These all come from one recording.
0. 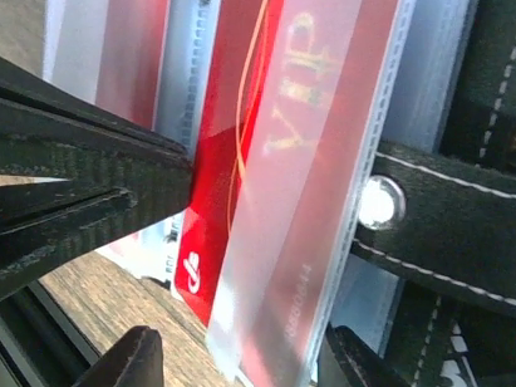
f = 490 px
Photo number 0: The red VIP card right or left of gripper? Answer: left
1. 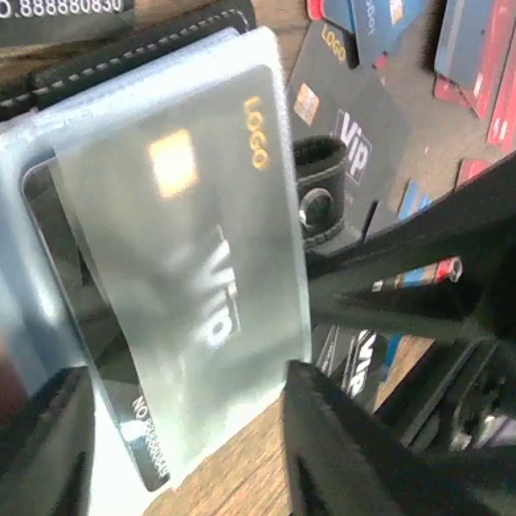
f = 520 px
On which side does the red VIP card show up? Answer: right
